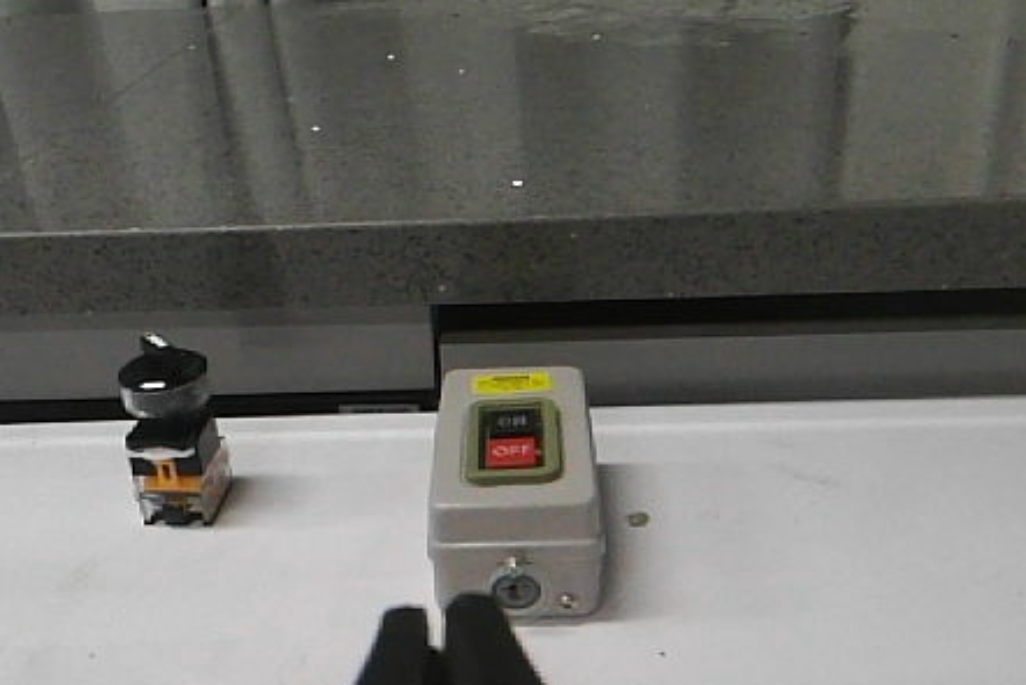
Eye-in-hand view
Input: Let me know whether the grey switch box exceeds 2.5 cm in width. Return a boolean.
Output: true
